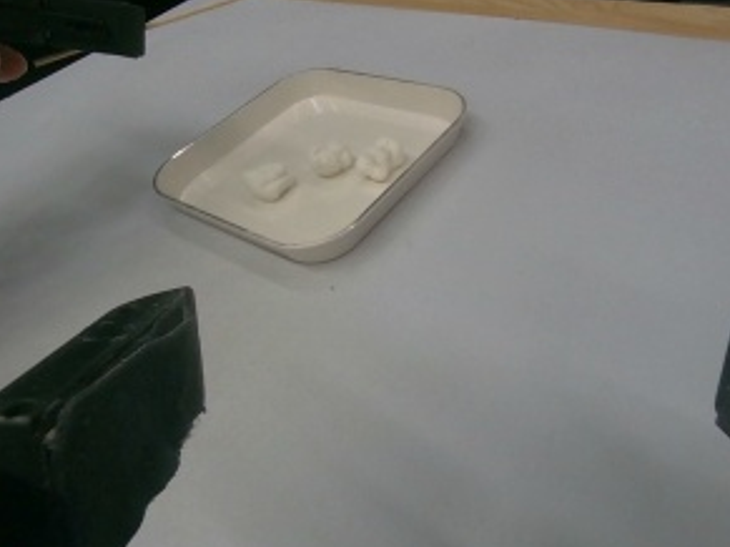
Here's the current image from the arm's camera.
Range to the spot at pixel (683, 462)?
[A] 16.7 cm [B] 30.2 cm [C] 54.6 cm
A
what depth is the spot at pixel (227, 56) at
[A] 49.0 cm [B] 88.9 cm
A
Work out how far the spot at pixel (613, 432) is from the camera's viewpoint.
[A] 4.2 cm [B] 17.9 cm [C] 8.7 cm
B
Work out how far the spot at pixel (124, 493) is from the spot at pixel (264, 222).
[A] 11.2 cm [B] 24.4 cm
B
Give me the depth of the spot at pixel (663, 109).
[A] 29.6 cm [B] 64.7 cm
A
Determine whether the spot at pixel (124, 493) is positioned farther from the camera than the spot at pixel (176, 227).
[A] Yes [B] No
B
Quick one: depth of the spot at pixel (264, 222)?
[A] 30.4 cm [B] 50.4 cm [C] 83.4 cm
A
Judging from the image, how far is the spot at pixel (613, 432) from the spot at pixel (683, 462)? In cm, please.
2.3 cm
